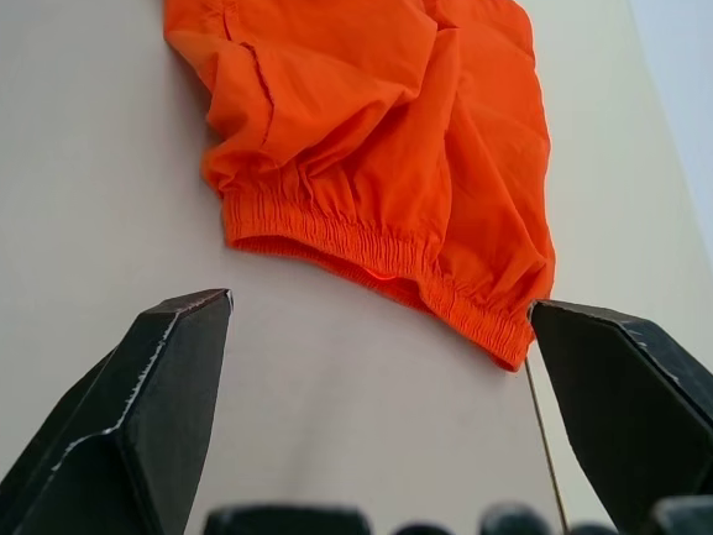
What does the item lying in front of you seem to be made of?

It seems to be made of thin woven fabric.

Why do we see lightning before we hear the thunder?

Light travels through air much faster than sound does.

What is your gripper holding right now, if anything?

Nothing, it looks empty.

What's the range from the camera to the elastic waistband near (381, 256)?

About 8.1 inches.

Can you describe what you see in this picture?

A bright orange garment with a gathered elastic edge lies on a pale surface, with two dark gripper fingers in the foreground.

